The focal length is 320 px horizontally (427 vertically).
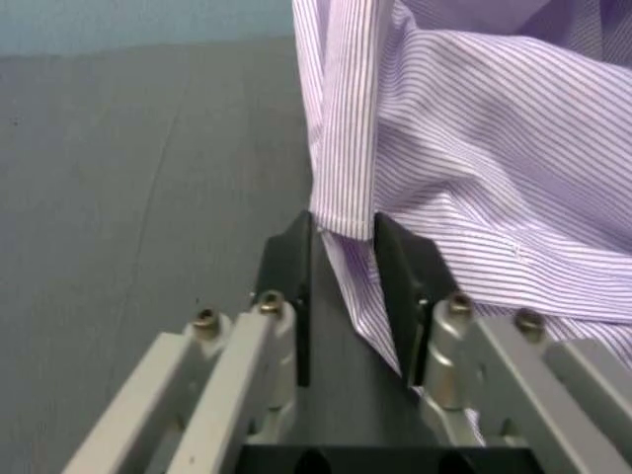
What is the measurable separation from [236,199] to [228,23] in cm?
38.0

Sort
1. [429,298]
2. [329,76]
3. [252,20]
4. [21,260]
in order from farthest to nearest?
[252,20] > [21,260] > [329,76] > [429,298]

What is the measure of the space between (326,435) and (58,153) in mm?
275

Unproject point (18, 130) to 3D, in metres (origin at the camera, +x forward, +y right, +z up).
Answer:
(0.287, -0.267, 0.075)

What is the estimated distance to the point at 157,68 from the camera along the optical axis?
38.4 cm

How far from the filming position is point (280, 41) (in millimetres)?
446

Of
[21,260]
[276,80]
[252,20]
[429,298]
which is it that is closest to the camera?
[429,298]

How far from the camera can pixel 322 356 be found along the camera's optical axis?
0.521 feet

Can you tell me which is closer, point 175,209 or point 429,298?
point 429,298

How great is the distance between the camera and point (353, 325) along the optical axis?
16.9cm

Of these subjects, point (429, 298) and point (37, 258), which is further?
point (37, 258)

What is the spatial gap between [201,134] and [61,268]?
0.130m

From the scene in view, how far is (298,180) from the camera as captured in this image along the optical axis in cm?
23.1

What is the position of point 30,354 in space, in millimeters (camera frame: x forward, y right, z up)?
(155, -138, -42)

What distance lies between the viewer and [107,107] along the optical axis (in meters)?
0.317

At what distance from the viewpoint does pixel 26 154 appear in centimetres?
26.2

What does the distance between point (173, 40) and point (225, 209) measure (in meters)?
0.403

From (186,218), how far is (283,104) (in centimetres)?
14.3

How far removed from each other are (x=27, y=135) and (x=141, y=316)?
0.226 m

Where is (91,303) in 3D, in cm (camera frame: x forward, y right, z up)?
(17.0, -11.9, -2.5)

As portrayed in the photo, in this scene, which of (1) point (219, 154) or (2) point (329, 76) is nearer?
(2) point (329, 76)

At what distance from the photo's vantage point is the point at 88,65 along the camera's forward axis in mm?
394

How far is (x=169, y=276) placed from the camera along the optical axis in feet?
0.587
